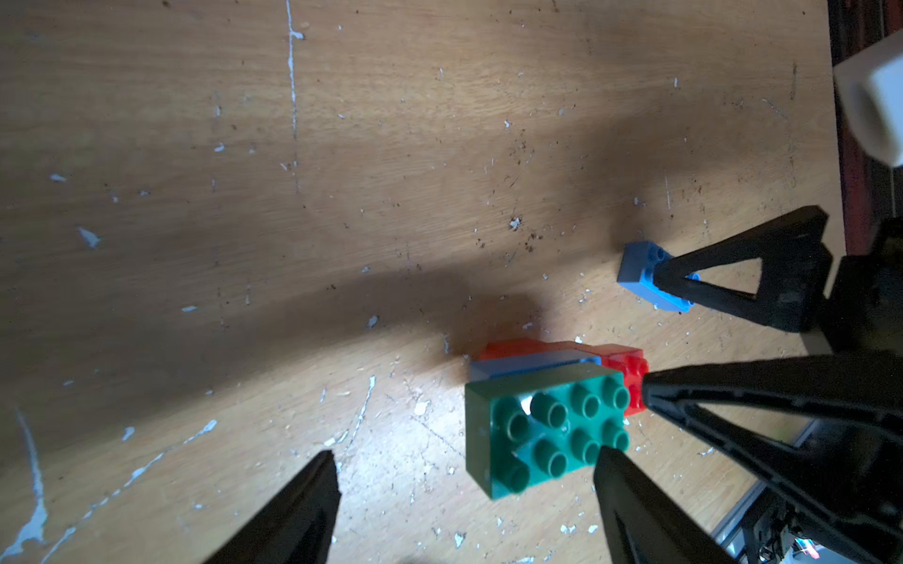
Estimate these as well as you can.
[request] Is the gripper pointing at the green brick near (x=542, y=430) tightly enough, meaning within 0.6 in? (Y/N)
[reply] N
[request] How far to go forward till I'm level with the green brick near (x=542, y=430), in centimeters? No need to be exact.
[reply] about 2 cm
